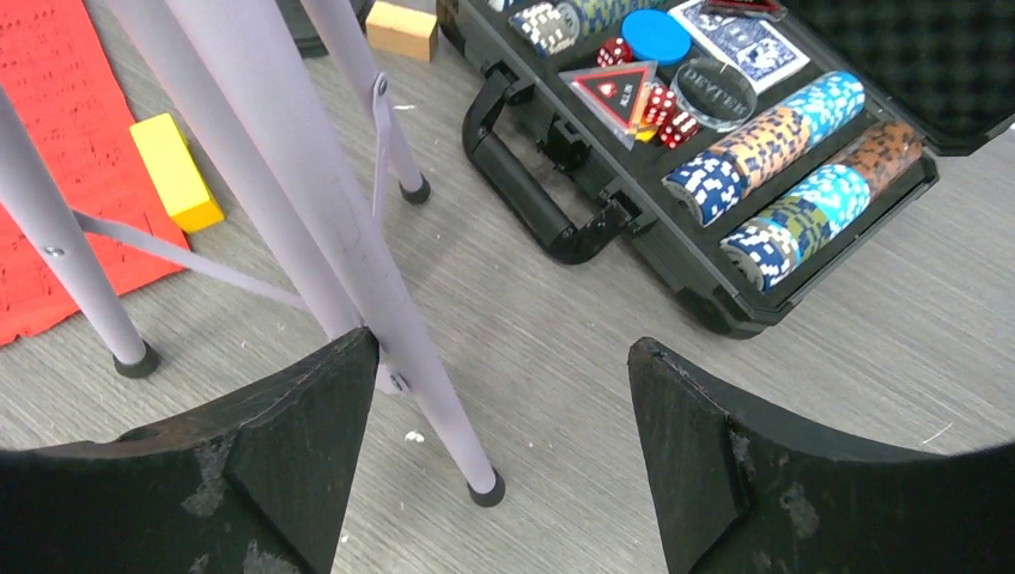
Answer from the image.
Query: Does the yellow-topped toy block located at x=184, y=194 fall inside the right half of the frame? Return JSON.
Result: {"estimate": "no"}
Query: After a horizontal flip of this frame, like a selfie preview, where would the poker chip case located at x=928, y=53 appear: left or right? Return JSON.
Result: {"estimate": "left"}
